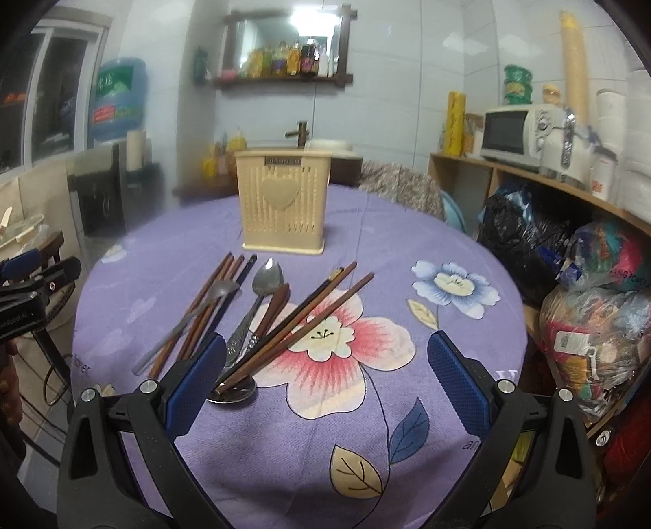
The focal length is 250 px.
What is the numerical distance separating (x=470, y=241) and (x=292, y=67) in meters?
1.21

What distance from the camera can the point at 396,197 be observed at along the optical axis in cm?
92.0

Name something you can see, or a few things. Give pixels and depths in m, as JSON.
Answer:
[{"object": "metal spoon", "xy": [267, 278], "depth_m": 0.291}, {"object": "purple flowered tablecloth", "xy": [407, 285], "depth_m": 0.323}, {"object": "pale handle", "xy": [219, 290], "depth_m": 0.270}, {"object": "microwave", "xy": [512, 132], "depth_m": 0.665}, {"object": "brown wooden spoon", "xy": [276, 303], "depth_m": 0.261}, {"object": "cream perforated utensil holder", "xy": [282, 206], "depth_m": 0.355}]

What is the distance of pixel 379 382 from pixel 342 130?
4.397 feet

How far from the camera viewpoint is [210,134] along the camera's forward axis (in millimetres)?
1191

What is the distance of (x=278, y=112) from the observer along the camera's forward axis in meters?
1.19

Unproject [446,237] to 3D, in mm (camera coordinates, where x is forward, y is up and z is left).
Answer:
(495, 53, -260)

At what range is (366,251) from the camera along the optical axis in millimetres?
410

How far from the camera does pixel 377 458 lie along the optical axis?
4.93 inches

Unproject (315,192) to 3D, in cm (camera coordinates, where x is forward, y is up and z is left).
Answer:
(34.4, 9.8, 1.5)

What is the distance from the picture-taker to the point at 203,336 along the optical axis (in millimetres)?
216

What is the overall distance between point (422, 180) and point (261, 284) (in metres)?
0.86

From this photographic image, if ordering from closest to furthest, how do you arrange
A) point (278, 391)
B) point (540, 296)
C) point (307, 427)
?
point (307, 427)
point (278, 391)
point (540, 296)

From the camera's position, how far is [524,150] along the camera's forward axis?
2.016ft

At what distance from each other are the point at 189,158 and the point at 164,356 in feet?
3.81

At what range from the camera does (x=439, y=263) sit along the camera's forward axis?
0.38 m

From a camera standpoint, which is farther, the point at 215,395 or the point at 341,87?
the point at 341,87

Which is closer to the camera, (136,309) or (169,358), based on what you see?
(169,358)
